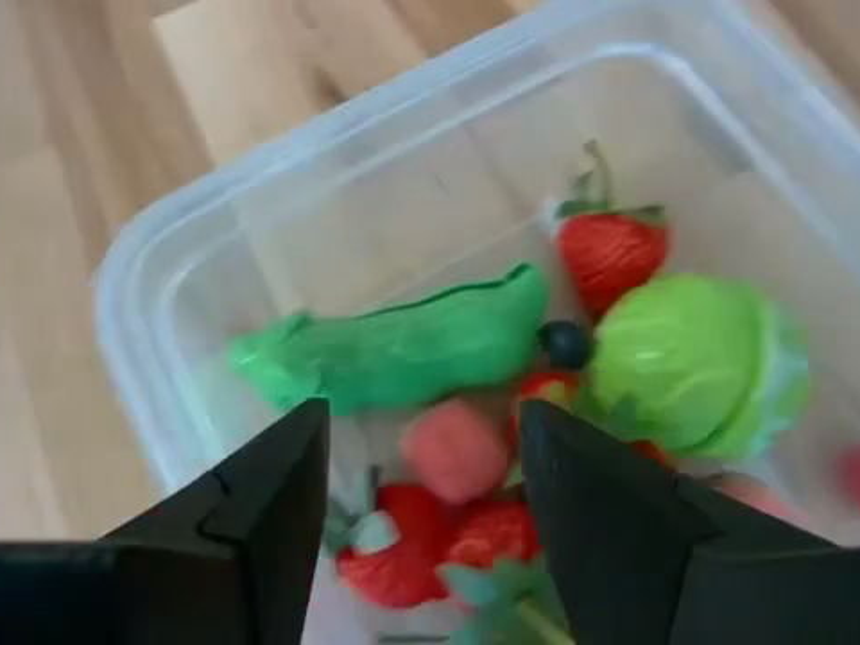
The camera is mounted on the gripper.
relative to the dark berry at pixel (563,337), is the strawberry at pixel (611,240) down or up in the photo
Up.

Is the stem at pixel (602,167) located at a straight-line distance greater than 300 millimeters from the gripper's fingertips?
No.

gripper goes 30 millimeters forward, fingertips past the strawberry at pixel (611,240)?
No.

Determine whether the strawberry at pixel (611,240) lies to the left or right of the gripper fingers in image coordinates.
Right.

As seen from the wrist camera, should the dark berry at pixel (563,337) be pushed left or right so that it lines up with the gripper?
Left.

